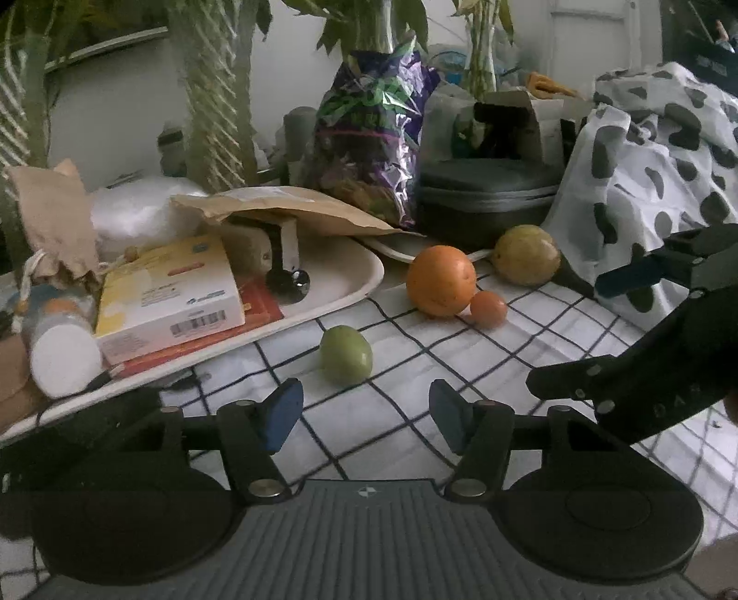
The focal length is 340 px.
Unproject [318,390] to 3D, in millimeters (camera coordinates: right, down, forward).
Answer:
(-28, 48, 193)

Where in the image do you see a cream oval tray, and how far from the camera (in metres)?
(351, 282), 0.278 metres

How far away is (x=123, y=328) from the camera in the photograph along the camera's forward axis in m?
0.185

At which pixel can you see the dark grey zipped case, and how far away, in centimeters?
(485, 199), 28.4 centimeters

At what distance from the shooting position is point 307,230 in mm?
302

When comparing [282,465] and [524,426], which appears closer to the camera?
[524,426]

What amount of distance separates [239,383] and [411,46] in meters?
0.350

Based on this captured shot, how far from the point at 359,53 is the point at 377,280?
0.305m

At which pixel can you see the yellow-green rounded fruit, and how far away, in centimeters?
(526, 254), 26.6 centimeters

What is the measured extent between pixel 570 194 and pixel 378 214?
0.201m

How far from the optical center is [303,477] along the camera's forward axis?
5.75 inches

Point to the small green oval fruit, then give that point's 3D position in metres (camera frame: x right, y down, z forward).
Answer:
[346, 354], at (-0.011, 0.026, 0.191)

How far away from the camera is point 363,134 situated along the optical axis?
0.965 ft

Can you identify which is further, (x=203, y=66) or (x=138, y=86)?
(x=138, y=86)

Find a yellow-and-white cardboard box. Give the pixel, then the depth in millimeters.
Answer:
(171, 296), 212 millimeters

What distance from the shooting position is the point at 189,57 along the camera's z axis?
0.228m

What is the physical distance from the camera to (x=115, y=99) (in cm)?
51.6

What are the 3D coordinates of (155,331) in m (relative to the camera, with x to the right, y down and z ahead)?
(-0.140, 0.016, 0.197)

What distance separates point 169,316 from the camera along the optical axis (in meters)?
0.200

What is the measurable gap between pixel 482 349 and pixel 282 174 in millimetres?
561

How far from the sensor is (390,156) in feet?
0.991

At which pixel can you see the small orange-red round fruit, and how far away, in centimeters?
(489, 309), 23.4 centimeters

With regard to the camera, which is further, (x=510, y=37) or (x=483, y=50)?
(x=510, y=37)
